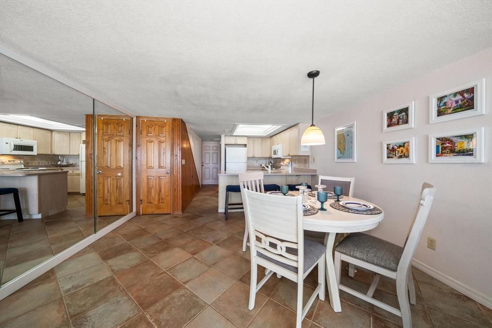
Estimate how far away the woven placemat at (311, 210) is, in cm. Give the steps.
Endpoints: (302, 210), (318, 210)
Real size ≈ 13.8 cm
Apparent size = 318 − 302 = 16 px
Focal length ≈ 160 px
Depth = focal length × real size ÷ apparent size = 160 × 13.8 ÷ 16 = 138.0 cm
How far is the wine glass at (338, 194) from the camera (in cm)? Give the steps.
Endpoints: (338, 186), (338, 201)
Real size ≈ 16.7 cm
Apparent size = 201 − 186 = 15 px
Depth = focal length × real size ÷ apparent size = 160 × 16.7 ÷ 15 = 178.1 cm
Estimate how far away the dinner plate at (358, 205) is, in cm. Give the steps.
Endpoints: (339, 202), (373, 208)
Real size ≈ 34.3 cm
Apparent size = √((373 − 339)² + (208 − 202)²) = 35 px
Depth = focal length × real size ÷ apparent size = 160 × 34.3 ÷ 35 = 156.8 cm
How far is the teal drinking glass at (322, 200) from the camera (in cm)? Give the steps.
Endpoints: (322, 191), (322, 210)
Real size ≈ 17.4 cm
Apparent size = 210 − 191 = 19 px
Depth = focal length × real size ÷ apparent size = 160 × 17.4 ÷ 19 = 146.5 cm
